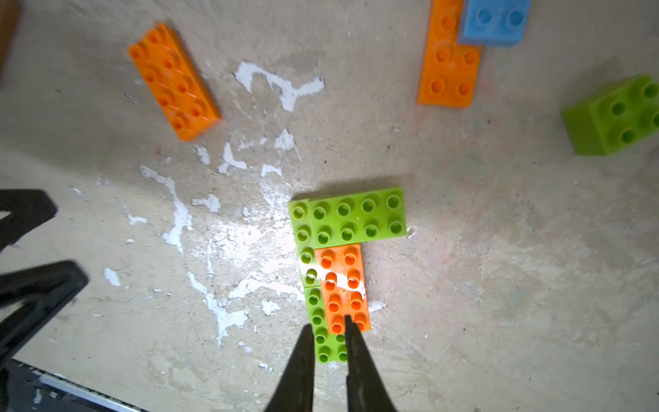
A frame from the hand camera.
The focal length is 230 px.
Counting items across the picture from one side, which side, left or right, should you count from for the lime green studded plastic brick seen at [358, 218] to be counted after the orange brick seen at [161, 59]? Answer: Left
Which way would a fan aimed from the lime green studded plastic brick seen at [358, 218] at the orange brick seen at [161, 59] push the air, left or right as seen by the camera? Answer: Left
